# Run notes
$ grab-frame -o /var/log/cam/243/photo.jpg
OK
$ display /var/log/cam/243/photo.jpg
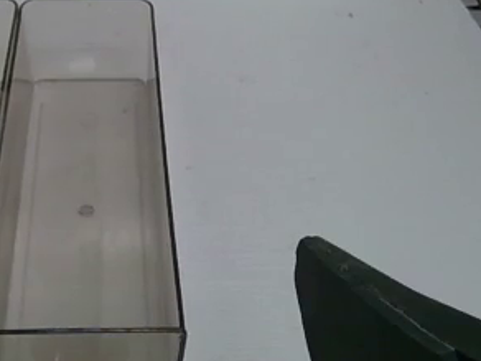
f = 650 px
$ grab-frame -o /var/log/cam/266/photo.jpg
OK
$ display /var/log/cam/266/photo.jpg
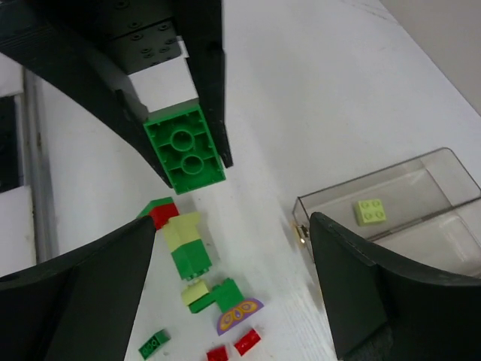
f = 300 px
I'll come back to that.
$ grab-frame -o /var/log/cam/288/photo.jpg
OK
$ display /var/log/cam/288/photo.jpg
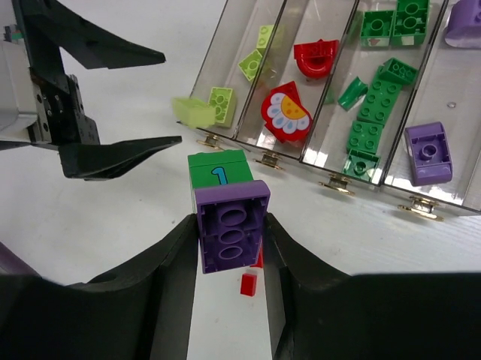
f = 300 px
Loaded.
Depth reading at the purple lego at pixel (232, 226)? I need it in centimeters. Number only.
14.2
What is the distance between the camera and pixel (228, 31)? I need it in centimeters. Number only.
40.0
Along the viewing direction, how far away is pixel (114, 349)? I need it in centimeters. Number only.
5.7
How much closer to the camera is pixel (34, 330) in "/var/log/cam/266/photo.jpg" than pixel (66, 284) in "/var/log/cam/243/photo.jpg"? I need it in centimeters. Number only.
24.5
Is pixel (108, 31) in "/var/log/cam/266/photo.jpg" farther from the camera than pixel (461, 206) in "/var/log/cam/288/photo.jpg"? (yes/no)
No
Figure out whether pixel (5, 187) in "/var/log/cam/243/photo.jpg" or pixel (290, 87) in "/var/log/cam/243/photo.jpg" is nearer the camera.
pixel (5, 187) in "/var/log/cam/243/photo.jpg"
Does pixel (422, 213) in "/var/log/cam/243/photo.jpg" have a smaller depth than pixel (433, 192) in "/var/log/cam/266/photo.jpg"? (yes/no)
Yes
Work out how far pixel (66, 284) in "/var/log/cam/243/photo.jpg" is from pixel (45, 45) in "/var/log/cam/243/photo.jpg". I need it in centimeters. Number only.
15.9
